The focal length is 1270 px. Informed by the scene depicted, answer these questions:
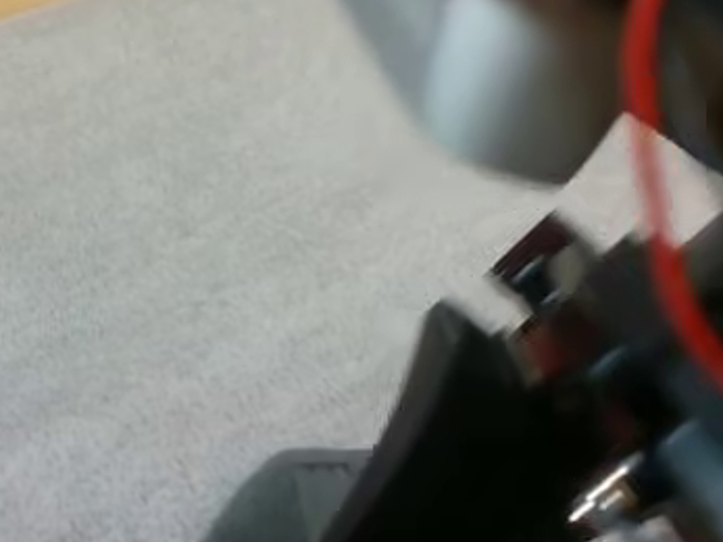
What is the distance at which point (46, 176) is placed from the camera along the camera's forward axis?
0.540 meters

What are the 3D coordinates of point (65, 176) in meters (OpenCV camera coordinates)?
(-0.127, -0.041, 0.542)

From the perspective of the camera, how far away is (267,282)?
518 millimetres

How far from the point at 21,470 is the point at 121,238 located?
0.412 ft

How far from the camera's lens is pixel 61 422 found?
44.6 cm

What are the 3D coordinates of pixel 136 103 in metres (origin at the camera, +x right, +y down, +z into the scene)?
(-0.105, -0.078, 0.589)

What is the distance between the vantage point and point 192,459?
444 mm

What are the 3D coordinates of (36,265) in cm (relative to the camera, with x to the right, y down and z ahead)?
(-13.0, -0.2, 50.1)

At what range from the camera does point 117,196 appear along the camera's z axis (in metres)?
0.540

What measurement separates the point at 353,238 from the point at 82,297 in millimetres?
122

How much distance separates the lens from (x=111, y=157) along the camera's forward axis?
55.8cm

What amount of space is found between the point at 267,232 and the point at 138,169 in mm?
66

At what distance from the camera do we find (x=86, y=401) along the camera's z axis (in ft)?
1.496

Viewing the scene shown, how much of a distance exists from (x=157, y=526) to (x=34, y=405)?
6.8 cm

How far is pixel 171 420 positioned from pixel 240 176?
148 mm

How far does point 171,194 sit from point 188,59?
102 millimetres

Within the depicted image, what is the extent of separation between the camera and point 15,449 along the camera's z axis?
434mm

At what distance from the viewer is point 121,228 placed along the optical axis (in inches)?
20.71
